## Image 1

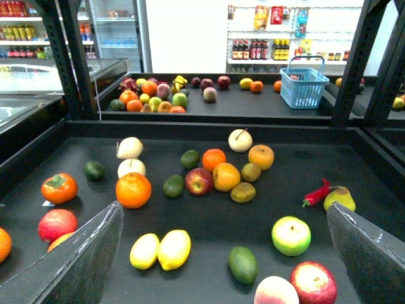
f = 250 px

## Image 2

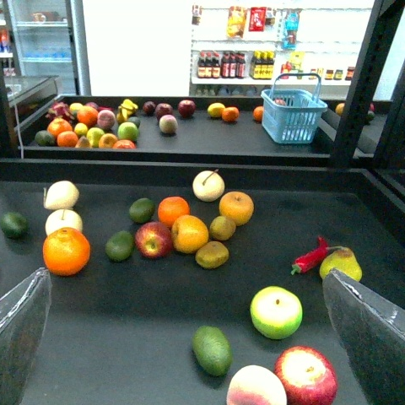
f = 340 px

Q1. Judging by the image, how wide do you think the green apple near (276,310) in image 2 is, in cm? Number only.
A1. 8

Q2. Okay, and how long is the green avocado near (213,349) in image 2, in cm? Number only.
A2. 7

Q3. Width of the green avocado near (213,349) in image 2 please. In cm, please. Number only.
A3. 5

